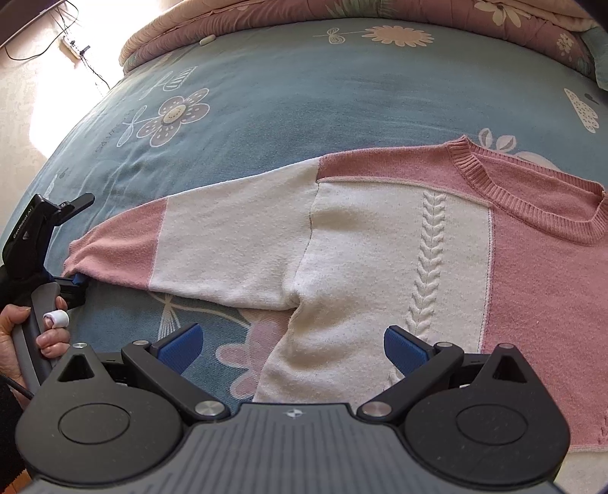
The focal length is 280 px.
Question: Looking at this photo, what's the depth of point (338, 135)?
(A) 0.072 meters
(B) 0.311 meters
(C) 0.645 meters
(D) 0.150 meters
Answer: B

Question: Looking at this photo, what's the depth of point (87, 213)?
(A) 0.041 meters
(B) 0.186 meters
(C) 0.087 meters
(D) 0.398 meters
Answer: D

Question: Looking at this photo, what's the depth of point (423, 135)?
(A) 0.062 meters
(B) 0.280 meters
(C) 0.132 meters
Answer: B

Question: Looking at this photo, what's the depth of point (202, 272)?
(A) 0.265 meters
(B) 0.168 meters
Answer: A

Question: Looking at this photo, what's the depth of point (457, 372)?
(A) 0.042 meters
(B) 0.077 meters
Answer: B

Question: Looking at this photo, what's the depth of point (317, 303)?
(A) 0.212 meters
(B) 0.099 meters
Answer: A

